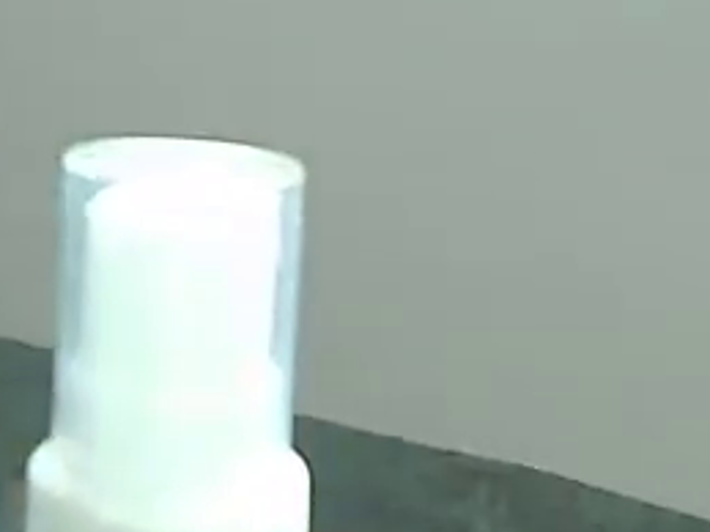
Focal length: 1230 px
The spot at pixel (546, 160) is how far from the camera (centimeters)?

36.6 centimeters, roughly.

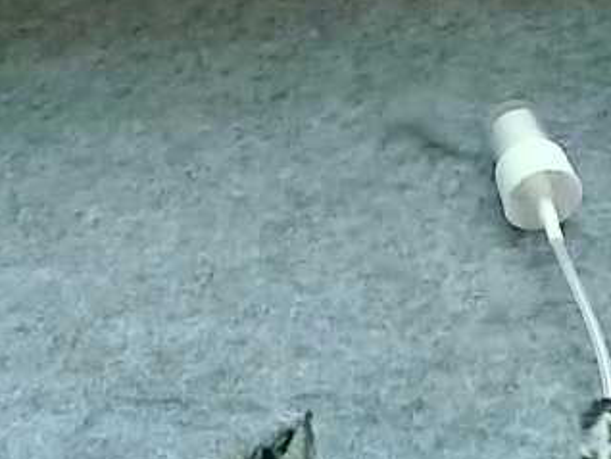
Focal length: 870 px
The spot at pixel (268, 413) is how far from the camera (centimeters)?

24.1 centimeters, roughly.

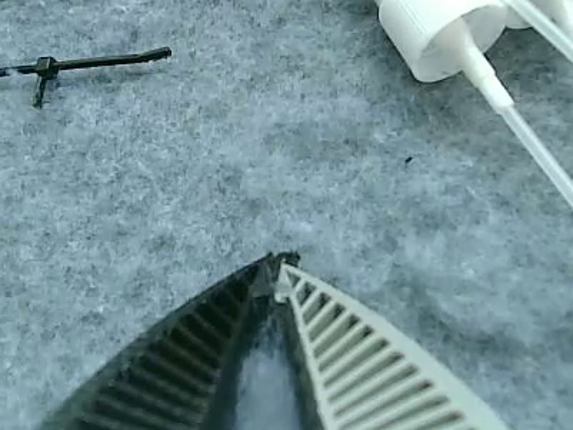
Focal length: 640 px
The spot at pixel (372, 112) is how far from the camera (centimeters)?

15.0 centimeters, roughly.

